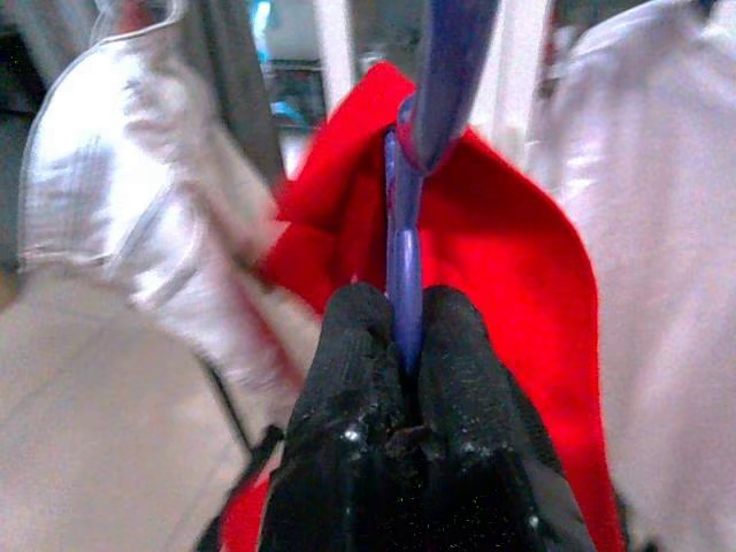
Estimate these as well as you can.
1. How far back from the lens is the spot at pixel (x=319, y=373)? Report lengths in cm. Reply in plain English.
The photo places the spot at pixel (x=319, y=373) at a depth of 6.6 cm.
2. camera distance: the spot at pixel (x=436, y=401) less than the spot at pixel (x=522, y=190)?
Yes
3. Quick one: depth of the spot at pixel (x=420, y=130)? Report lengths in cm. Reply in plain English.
The photo places the spot at pixel (x=420, y=130) at a depth of 6.3 cm.
